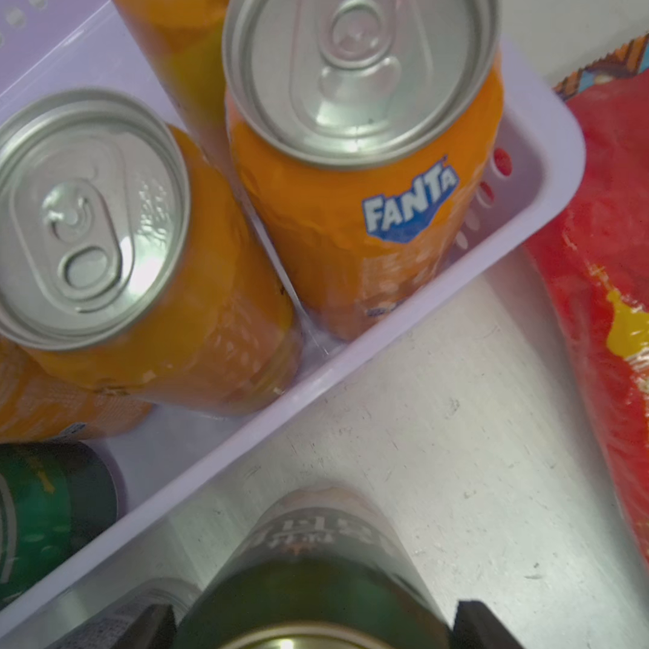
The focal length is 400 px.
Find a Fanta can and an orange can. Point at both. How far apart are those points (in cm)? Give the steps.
Fanta can: at (117, 270), depth ~ 8.3 cm
Orange can: at (363, 80), depth ~ 7.9 cm
Offset in the image plane ~ 6.0 cm
Depth offset = 8.3 - 7.9 = 0.4 cm
Total distance = sqrt(offset in the image plane**2 + depth offset**2) = sqrt(6.0**2 + 0.4**2) = 6.0 cm
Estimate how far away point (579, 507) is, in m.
0.174
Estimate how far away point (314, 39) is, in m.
0.080
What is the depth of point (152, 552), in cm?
19.8
